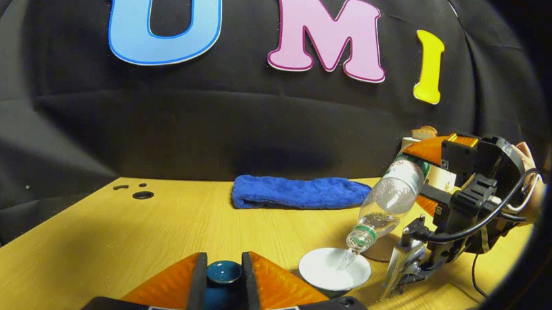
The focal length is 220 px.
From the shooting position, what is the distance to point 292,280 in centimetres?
10.3

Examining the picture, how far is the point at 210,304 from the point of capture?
9.1cm

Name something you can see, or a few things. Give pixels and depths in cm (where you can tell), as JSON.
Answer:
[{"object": "blue towel", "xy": [298, 192], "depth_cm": 53.2}, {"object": "dark teacup lid", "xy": [222, 290], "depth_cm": 10.1}, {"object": "white teacup", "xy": [329, 267]}]

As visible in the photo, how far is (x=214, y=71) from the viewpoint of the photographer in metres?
0.45

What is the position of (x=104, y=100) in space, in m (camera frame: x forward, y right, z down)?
(0.399, -0.409, -0.159)

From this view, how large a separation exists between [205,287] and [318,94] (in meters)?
0.52

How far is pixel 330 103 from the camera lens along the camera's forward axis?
1.763 ft

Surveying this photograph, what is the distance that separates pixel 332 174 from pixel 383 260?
1.312 ft

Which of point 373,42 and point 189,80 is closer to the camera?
point 189,80

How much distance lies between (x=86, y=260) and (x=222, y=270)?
231 millimetres

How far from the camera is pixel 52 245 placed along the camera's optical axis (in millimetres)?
164

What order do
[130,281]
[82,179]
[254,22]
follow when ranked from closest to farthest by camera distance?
[130,281] < [254,22] < [82,179]

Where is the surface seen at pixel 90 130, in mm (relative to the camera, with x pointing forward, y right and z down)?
(425, -482, -77)

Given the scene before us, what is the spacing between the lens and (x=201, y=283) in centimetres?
9.2

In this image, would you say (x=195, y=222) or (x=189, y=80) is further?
(x=189, y=80)

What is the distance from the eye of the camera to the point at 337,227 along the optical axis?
1.236 ft

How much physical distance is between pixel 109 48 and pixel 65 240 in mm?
478

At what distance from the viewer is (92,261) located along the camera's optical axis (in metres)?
0.18
